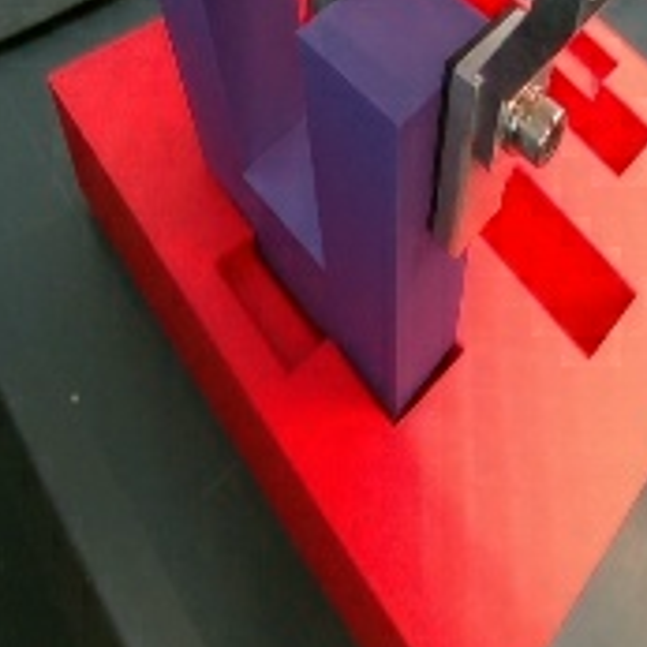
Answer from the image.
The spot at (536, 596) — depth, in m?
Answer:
It's roughly 0.166 metres from the lens.
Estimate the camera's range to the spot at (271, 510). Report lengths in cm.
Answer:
Around 22.4 centimetres.
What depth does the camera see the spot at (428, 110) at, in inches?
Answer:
The depth is 4.4 inches.
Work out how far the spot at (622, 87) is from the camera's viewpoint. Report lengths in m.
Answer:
Its depth is about 0.260 metres.
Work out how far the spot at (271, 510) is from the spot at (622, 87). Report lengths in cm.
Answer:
It comes to 21.2 centimetres.
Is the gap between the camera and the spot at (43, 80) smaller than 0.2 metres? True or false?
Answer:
False
